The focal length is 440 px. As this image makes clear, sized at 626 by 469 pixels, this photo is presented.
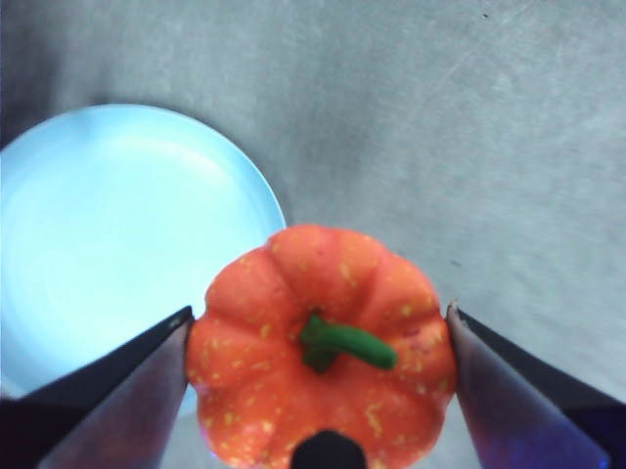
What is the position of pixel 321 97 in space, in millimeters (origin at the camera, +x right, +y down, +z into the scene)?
(0, -114, 367)

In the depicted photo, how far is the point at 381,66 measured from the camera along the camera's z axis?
0.390 meters

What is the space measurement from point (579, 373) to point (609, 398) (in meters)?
0.413

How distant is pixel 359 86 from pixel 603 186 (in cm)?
29.0

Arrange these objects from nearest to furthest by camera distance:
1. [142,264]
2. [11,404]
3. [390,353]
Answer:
[11,404] → [390,353] → [142,264]

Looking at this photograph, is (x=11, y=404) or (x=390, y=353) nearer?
(x=11, y=404)

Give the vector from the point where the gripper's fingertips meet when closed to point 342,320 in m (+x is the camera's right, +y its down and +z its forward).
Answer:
(0.006, -0.004, -0.023)

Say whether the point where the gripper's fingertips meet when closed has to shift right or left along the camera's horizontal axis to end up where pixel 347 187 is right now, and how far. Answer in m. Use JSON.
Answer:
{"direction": "right", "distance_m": 0.023}

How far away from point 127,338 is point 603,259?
1.491 feet

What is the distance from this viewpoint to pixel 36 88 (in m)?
0.297

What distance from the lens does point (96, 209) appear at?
300mm

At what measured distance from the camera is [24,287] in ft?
0.917

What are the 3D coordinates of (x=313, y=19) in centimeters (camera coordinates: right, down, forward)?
(-0.6, -18.0, 37.2)

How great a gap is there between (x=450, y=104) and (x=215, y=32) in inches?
8.48

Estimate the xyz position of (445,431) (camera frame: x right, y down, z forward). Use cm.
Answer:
(10.5, 16.7, 37.4)

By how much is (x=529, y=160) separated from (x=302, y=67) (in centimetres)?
24.0

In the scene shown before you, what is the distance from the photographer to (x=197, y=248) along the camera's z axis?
0.319 m

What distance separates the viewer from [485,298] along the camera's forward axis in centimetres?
40.2

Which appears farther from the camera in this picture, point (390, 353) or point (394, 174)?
point (394, 174)

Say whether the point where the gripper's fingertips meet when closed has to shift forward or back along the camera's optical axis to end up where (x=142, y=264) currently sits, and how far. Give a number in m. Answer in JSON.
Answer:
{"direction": "forward", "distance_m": 0.172}

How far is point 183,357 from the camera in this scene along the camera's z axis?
0.387 feet

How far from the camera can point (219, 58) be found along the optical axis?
34.2 centimetres

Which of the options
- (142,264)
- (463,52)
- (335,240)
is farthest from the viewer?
(463,52)

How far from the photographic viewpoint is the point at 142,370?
3.84 inches

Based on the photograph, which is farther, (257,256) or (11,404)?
(257,256)

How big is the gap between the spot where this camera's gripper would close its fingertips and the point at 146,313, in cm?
20.9

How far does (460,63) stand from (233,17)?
0.212 metres
